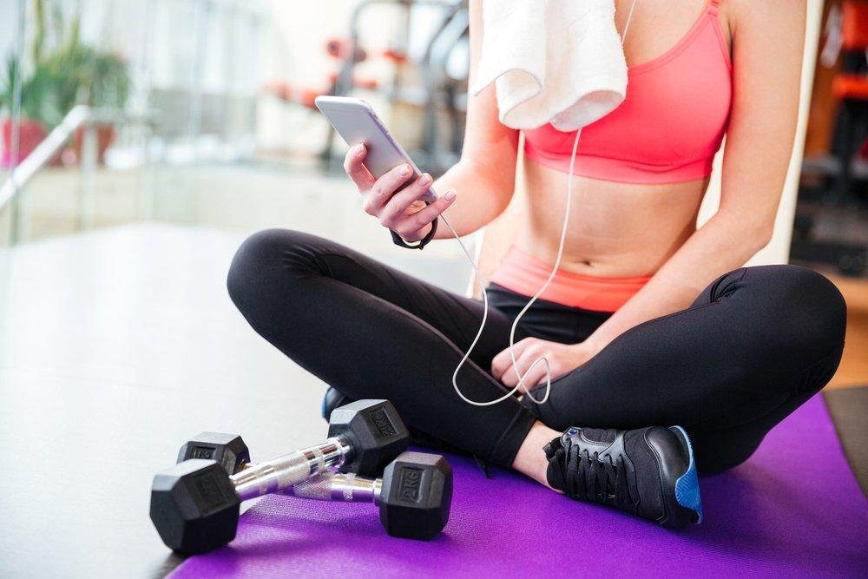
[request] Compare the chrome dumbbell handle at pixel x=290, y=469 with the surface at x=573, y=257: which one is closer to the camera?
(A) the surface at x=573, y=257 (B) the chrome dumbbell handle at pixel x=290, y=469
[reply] (B) the chrome dumbbell handle at pixel x=290, y=469
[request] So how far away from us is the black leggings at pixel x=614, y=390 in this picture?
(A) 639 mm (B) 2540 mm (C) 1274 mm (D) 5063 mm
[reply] (C) 1274 mm
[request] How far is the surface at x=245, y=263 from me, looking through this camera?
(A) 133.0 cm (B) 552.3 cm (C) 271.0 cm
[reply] (A) 133.0 cm
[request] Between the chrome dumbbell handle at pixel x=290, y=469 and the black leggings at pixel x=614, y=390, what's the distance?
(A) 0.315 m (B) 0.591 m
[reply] (A) 0.315 m
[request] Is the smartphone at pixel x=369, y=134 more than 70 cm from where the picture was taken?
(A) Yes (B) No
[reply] (A) Yes
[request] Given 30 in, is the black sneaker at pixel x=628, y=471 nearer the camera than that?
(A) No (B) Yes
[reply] (A) No
